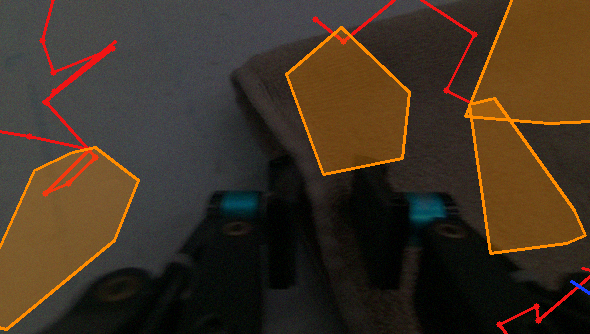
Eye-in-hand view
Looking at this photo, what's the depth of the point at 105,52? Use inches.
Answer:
5.3 inches
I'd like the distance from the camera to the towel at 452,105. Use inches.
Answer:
5.0 inches
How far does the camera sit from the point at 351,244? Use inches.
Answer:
3.6 inches
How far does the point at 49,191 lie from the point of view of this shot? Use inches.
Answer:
4.1 inches
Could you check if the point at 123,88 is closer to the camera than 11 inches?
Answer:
yep
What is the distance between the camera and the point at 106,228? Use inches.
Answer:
3.9 inches
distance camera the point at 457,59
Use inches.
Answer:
5.3 inches
